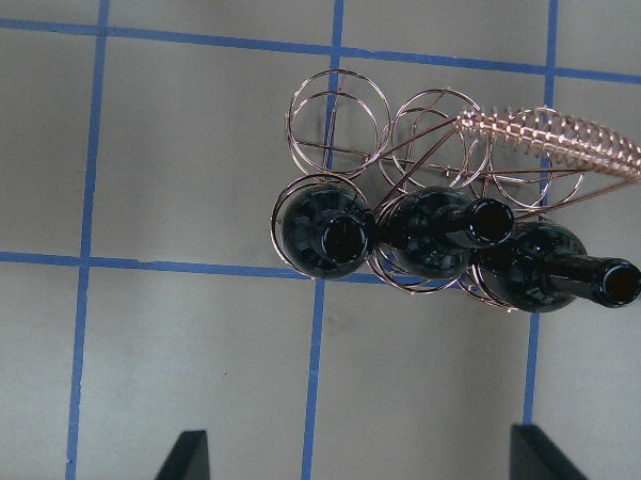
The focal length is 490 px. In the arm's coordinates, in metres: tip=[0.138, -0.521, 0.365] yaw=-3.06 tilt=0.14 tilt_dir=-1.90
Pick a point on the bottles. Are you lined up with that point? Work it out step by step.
Bottles: pixel (444, 228)
Spot straight below the gripper: (312, 324)
Gap right in the image ≈ 0.081 m
Gap up in the image ≈ 0.083 m
Image right, in the arm's axes = (cos(yaw), sin(yaw)) = (cos(-3.06), sin(-3.06)) = (-0.997, -0.082)
Image up, in the arm's axes = (-sin(yaw), cos(yaw)) = (0.082, -0.997)
Move = gap right × image right + gap up × image up = 0.081 × (-0.997, -0.082) + 0.083 × (0.082, -0.997) = (-0.074, -0.089) m
Target = tip + move = (0.138, -0.521) + (-0.074, -0.089) = (0.064, -0.610) m
Length of the move = √((-0.074)² + (-0.089)²) = 0.116 m
Lined up (within 0.02 m)? 0.116 ≥ 0.02, so no
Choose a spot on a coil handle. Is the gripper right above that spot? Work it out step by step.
Coil handle: pixel (556, 140)
Spot straight below the gripper: (312, 324)
Gap right in the image ≈ 0.091 m
Gap up in the image ≈ 0.109 m
Image right, in the arm's axes = (cos(yaw), sin(yaw)) = (cos(-3.06), sin(-3.06)) = (-0.997, -0.082)
Image up, in the arm's axes = (-sin(yaw), cos(yaw)) = (0.082, -0.997)
Move = gap right × image right + gap up × image up = 0.091 × (-0.997, -0.082) + 0.109 × (0.082, -0.997) = (-0.082, -0.116) m
Target = tip + move = (0.138, -0.521) + (-0.082, -0.116) = (0.056, -0.637) m
Length of the move = √((-0.082)² + (-0.116)²) = 0.142 m
Lined up (within 0.02 m)? 0.142 ≥ 0.02, so no
